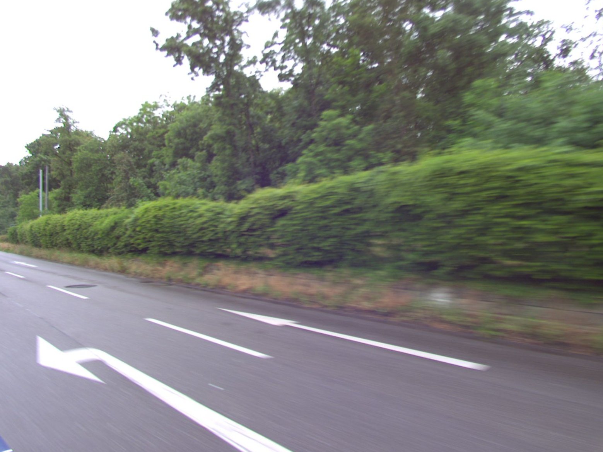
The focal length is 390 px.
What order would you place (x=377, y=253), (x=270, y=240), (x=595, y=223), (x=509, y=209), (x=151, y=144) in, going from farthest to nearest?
(x=151, y=144) > (x=270, y=240) > (x=377, y=253) > (x=509, y=209) > (x=595, y=223)

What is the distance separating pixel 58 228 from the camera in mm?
21154

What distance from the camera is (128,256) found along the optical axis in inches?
595

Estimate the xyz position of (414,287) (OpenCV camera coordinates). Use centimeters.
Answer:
(202, 107, 710)

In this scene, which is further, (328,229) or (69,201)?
(69,201)

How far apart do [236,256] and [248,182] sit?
10.8m

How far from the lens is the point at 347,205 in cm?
801

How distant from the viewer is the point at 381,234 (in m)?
7.61

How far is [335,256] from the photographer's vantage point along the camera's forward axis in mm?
8492

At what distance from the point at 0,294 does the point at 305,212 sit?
24.5 ft

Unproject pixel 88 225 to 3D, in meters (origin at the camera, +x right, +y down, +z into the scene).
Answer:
(-9.85, -0.01, 17.33)

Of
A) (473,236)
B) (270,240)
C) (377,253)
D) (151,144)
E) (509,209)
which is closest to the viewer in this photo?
(509,209)

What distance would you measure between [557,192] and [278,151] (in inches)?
802

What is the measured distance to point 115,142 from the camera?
3152cm

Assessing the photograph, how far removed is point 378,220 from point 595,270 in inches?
131

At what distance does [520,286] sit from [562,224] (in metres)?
1.05

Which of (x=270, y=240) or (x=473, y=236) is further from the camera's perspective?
(x=270, y=240)

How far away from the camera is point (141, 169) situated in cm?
3105

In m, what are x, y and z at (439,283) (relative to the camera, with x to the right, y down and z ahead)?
(2.36, 0.97, 6.80)

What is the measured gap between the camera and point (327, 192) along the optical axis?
8168 mm

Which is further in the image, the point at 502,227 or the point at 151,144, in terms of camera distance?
the point at 151,144

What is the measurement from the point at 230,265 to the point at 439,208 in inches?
234

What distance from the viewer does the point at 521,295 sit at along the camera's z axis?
6004 millimetres
